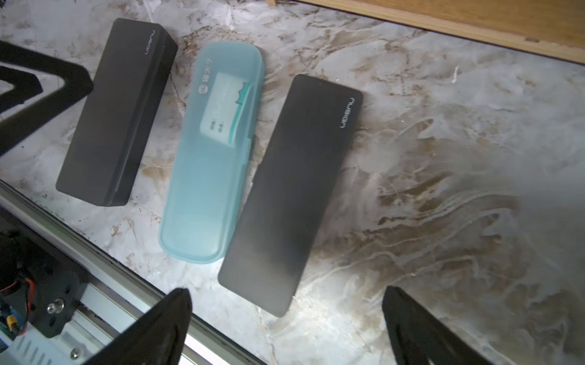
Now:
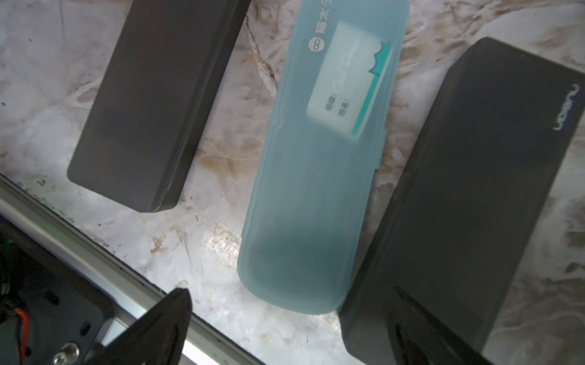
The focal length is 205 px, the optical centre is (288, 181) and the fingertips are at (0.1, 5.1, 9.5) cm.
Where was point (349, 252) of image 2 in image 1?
[224, 219]
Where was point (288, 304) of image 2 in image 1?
[190, 258]
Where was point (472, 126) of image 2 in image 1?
[291, 131]
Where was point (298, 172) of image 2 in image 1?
[195, 171]
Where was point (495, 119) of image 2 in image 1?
[305, 125]
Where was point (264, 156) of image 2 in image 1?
[174, 163]
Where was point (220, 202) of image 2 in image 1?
[155, 198]
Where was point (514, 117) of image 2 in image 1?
[316, 122]
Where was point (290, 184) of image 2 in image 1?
[190, 179]
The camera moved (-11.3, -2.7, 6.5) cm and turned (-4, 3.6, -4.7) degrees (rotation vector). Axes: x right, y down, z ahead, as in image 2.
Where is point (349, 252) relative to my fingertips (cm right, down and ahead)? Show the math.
Same point in image 1: (224, 219)
Lens distortion: small
Corrected for the turn = (224, 219) rotated by (4, -3.6, 4.7) degrees = (208, 199)
Disparity in x = 208 − 349 = -141 px
Pixels from centre = 208 − 288 = -80 px
Depth = (focal length × move right − pixels from centre × move ahead) ÷ disparity = (205 × (-11.3) − (-80) × 6.5) ÷ (-141) = (-2316.5 − (-520)) ÷ (-141) = -1796.5 ÷ (-141) = 12.7 cm
Right of the camera ≈ 3.8 cm
Down from the camera ≈ 4.1 cm
Offset = (right, down, depth) − fingertips = (3.8, 4.1, 12.7) − (0.1, 5.1, 9.5) = (3.7, -1.0, 3.2) cm
Would the fingertips close on that exact spot? no
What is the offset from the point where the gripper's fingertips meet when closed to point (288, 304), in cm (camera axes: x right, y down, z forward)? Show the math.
Same point in image 1: (190, 258)
Lens distortion: small
Corrected for the turn = (190, 258) rotated by (4, -3.6, 4.7) degrees = (171, 236)
Disparity in x = 171 − 288 = -117 px
Pixels from centre = 171 − 288 = -117 px
Depth = (focal length × move right − pixels from centre × move ahead) ÷ disparity = (205 × (-11.3) − (-117) × 6.5) ÷ (-117) = (-2316.5 − (-760.5)) ÷ (-117) = -1556 ÷ (-117) = 13.3 cm
Right of the camera ≈ 0.0 cm
Down from the camera ≈ 7.4 cm
Offset = (right, down, depth) − fingertips = (0.0, 7.4, 13.3) − (0.1, 5.1, 9.5) = (-0.1, 2.3, 3.8) cm
Would the fingertips close on that exact spot? no
